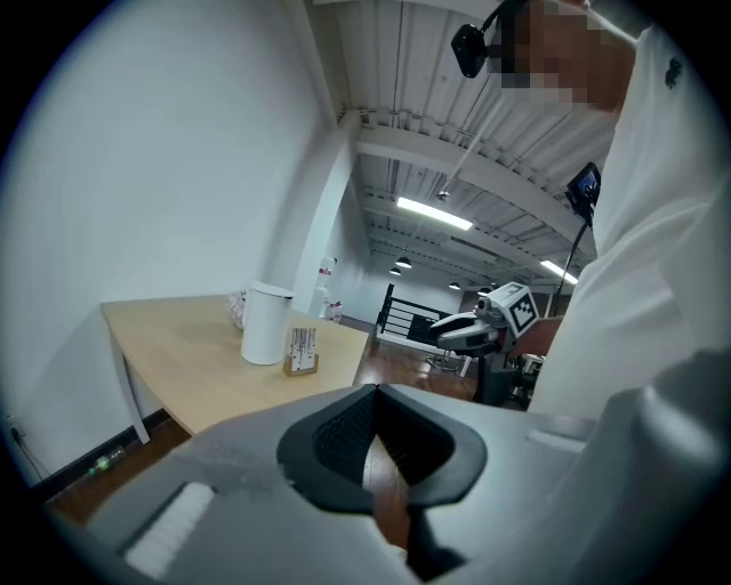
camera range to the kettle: Not found.
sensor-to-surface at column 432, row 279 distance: 441.2 cm.
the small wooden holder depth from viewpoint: 46.9 cm.
